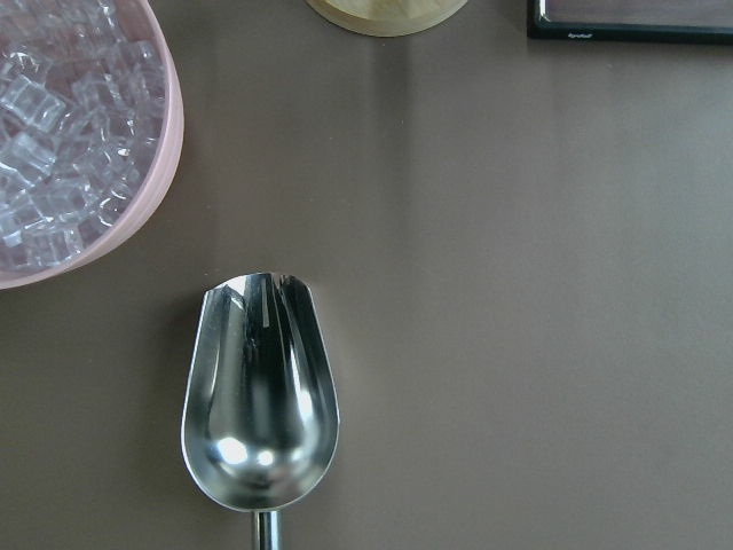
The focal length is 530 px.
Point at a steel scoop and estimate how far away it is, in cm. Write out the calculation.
Pixel: (260, 409)
Edges: (247, 510), (283, 275)
Apparent size = √((283 - 247)² + (510 - 275)²) = 238 px
True size ≈ 14.6 cm
Depth = focal length × true size / apparent size = 530 × 14.6 / 238 = 32.5 cm
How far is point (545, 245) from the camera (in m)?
0.36
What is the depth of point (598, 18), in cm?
35.2
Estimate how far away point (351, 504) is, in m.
0.36
